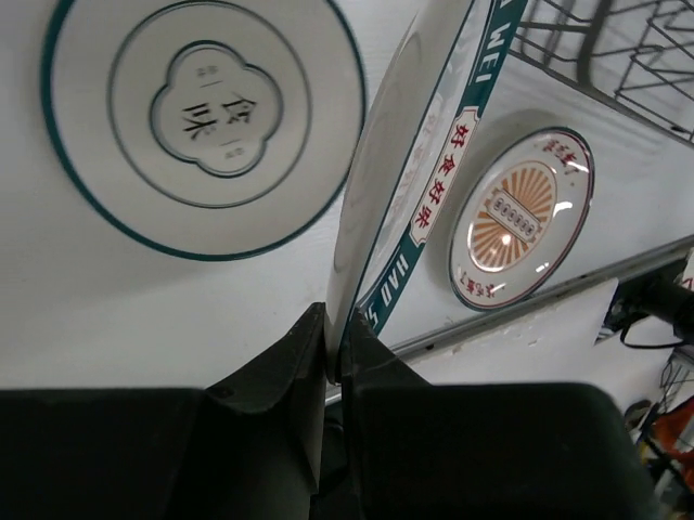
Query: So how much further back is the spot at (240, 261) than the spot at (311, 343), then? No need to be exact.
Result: 21 cm
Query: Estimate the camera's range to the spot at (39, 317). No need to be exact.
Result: 26 cm
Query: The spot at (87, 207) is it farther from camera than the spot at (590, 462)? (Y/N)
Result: Y
